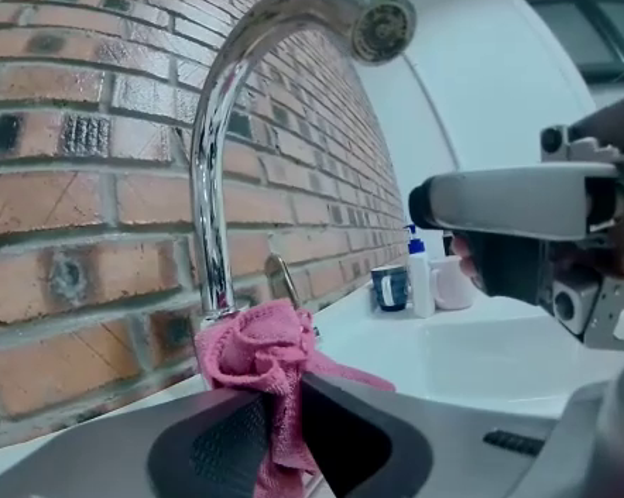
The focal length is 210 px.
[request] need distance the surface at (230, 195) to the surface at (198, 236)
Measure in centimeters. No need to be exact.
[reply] 13 centimeters
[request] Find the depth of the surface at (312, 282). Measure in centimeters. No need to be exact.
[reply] 35 centimeters
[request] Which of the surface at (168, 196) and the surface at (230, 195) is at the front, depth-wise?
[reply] the surface at (168, 196)
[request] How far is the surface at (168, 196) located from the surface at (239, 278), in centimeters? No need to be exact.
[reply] 11 centimeters
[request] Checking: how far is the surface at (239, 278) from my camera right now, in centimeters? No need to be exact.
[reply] 23 centimeters
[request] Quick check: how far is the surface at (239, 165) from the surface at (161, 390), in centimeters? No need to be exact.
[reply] 27 centimeters
